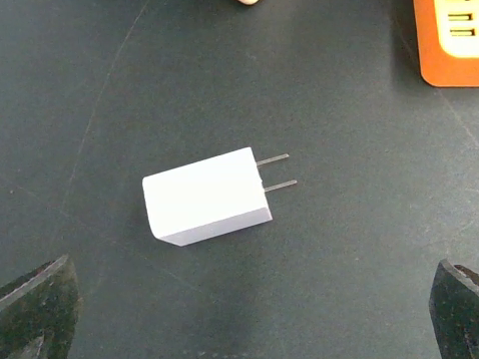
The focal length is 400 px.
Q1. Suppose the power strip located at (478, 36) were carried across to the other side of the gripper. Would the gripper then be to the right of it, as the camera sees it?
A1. yes

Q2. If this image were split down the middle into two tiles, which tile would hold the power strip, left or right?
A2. right

